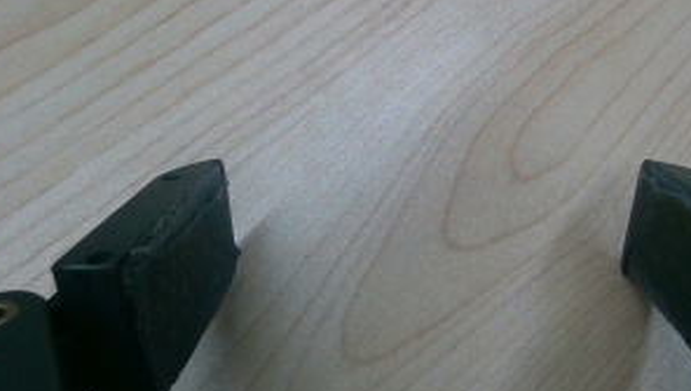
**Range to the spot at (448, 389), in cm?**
approx. 9.1 centimeters

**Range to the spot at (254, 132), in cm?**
approx. 11.8 centimeters

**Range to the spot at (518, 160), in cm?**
approx. 11.0 centimeters

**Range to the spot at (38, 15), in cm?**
approx. 13.8 centimeters

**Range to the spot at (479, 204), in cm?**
approx. 10.6 centimeters

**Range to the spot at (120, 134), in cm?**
approx. 12.0 centimeters

